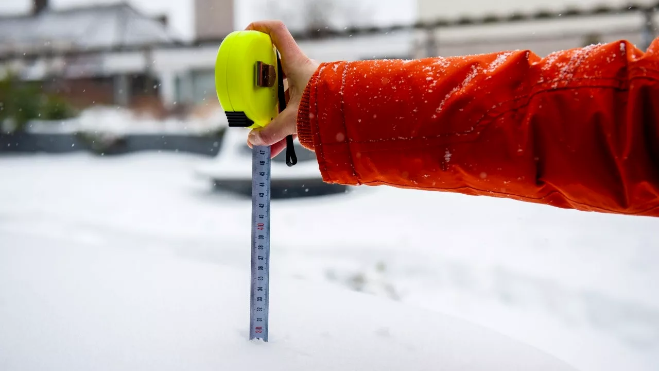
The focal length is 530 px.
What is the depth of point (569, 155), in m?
0.374
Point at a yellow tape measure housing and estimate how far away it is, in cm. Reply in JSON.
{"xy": [247, 79], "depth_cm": 48.5}
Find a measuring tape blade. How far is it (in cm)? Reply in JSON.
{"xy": [259, 242], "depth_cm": 53.8}
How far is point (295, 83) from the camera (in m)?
0.515
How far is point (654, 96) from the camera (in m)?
0.347
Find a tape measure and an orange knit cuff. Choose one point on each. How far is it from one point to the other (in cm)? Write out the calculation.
Tape measure: at (254, 110), depth ≈ 49.6 cm
Orange knit cuff: at (306, 115), depth ≈ 47.0 cm
Offset across the image ≈ 5.0 cm
Depth offset = 49.6 - 47.0 = 2.6 cm
Straight-line distance = √(offset across the image² + depth offset²) = √(5.0² + 2.6²) = 5.6 cm
